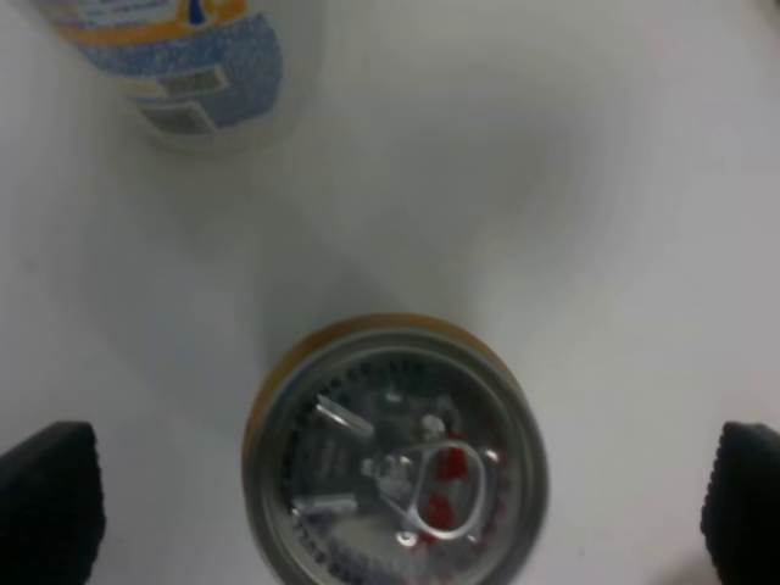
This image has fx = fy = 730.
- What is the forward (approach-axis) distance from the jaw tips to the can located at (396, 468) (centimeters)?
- 2.2 centimeters.
